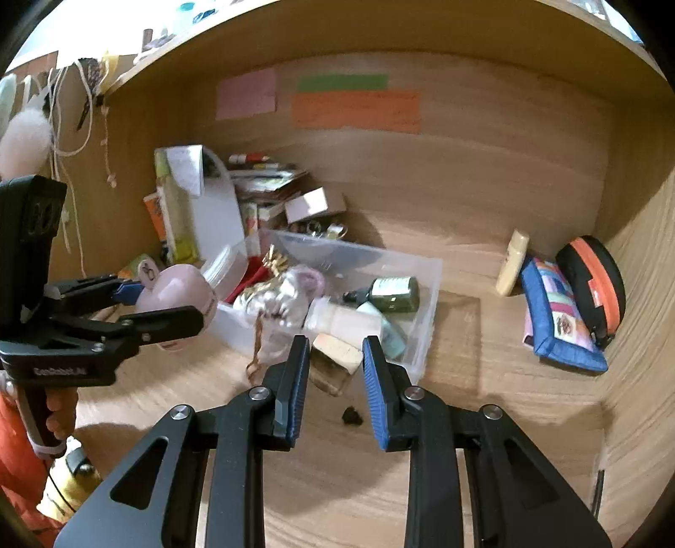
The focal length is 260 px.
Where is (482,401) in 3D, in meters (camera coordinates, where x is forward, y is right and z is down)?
(0.207, 0.148, 0.123)

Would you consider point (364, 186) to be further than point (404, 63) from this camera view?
Yes

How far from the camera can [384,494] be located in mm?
146

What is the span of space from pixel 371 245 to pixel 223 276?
0.905 feet

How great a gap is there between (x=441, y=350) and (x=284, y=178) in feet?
1.055

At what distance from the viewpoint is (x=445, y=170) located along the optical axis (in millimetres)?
333

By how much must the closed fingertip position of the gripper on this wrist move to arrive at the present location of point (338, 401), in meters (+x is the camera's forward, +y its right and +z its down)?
(0.095, 0.004, 0.079)

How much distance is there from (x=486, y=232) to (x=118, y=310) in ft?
2.012

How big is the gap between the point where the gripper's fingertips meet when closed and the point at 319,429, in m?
0.119

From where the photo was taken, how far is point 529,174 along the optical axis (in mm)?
274

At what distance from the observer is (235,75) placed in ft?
1.159

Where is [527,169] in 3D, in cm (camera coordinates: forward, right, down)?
(27.2, 27.9, -15.7)

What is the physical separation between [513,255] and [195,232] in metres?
0.528

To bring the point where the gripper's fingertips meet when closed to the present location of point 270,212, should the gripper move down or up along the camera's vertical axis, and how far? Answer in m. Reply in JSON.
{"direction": "up", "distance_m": 0.135}

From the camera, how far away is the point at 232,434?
5.5cm

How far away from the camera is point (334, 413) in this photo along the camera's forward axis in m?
0.213

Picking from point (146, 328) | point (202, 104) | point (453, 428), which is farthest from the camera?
point (202, 104)

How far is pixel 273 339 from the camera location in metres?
0.218

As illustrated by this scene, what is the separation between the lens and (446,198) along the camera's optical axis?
35.4cm

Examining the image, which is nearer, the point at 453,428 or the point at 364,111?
the point at 453,428

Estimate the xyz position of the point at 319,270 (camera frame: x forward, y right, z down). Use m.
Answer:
(0.384, -0.020, -0.012)

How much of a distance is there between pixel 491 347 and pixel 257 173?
41.5cm

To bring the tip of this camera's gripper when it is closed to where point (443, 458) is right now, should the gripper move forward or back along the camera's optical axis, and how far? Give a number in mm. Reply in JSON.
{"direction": "back", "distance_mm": 83}

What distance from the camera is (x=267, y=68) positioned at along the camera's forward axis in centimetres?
33.2

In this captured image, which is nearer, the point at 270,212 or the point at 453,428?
the point at 453,428

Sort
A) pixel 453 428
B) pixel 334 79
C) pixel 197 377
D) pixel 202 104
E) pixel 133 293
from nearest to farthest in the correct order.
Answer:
pixel 453 428 → pixel 133 293 → pixel 197 377 → pixel 334 79 → pixel 202 104

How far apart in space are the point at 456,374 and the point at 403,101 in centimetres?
36.2
